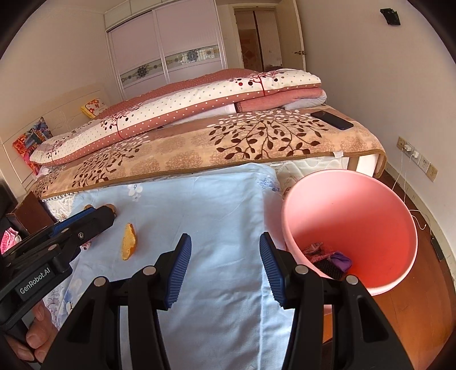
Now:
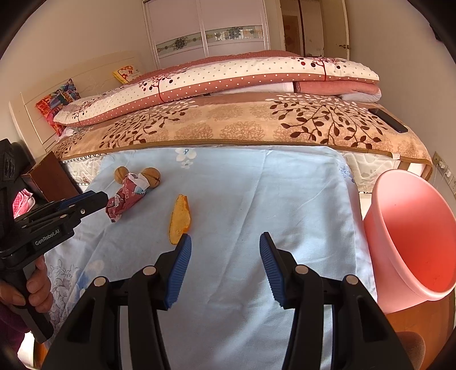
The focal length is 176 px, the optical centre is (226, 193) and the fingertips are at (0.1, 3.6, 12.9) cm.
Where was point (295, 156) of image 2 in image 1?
[219, 178]
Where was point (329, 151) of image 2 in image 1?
[253, 166]
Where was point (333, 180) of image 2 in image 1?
[250, 193]
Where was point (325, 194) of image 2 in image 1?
[242, 206]
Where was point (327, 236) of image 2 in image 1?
[241, 242]
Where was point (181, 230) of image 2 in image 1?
[129, 249]
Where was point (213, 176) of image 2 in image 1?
[154, 205]
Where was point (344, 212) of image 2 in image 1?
[255, 220]
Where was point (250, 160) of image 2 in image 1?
[183, 187]
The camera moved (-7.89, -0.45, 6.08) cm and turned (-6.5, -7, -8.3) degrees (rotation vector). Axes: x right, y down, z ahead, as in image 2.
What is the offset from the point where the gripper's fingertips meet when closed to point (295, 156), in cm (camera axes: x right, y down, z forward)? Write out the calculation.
In image 1: (219, 178)
Lens distortion: too large to triangulate
Depth by eye ≈ 27.2 cm
Right of the camera ≈ 11.5 cm
Down from the camera ≈ -6.1 cm
From the fingertips = (right, down, depth) - fingertips = (11.5, -6.1, 27.2) - (0.1, 3.6, 12.9) = (11.4, -9.7, 14.3) cm
Between the fingers? no
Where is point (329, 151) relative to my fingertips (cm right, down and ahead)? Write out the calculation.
In image 1: (253, 166)
Lens distortion: too large to triangulate
Depth by eye ≈ 27.1 cm
Right of the camera ≈ 18.6 cm
Down from the camera ≈ -7.6 cm
From the fingertips = (right, down, depth) - fingertips = (18.6, -7.6, 27.1) - (0.1, 3.6, 12.9) = (18.5, -11.2, 14.2) cm
Between the fingers? no
